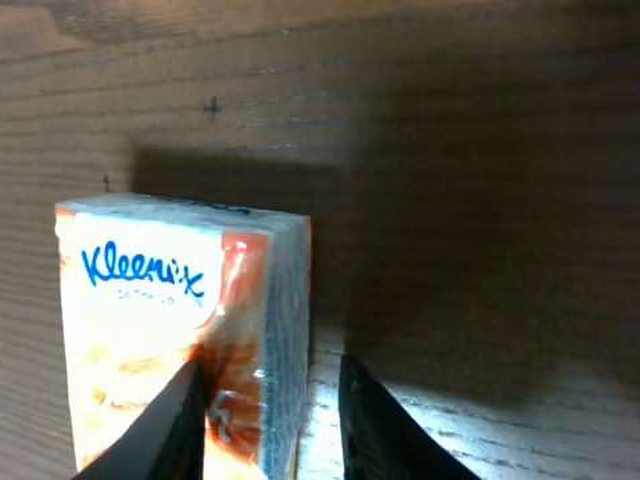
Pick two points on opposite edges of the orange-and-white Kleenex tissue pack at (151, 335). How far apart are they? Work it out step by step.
Actual size ≈ 5.5 cm
Endpoints: (65, 334), (307, 338)
Size in the image = √((307 - 65)² + (338 - 334)²) = 242 px
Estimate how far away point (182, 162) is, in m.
0.109
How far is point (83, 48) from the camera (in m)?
0.114
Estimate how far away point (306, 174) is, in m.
0.098
